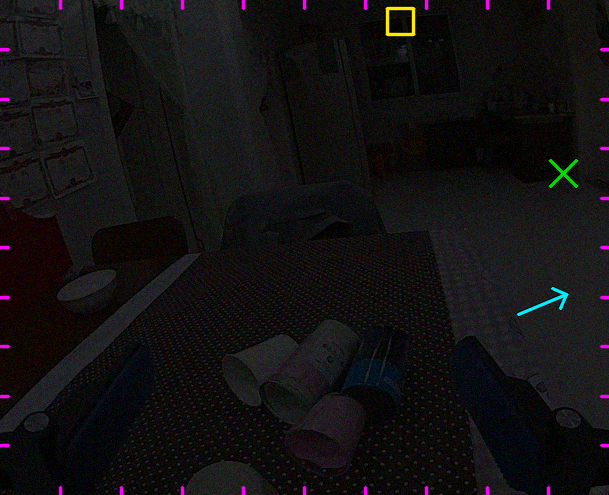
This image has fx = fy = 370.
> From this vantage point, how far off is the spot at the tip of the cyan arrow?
161 centimetres.
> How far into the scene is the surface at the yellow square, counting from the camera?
Roughly 434 centimetres.
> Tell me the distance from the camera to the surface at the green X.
331 centimetres from the camera.
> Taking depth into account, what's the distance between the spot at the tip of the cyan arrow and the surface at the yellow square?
roughly 433 centimetres
